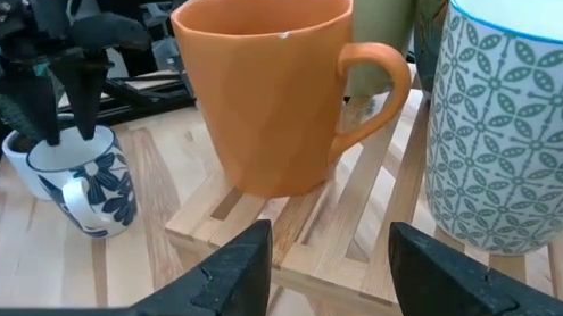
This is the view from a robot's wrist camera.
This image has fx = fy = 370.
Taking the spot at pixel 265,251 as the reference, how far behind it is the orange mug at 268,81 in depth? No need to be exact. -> 3 inches
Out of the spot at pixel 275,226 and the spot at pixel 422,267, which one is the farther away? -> the spot at pixel 275,226
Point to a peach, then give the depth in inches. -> I don't see the peach anywhere in the frame.
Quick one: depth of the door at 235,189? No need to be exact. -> The camera can't see the door from here.
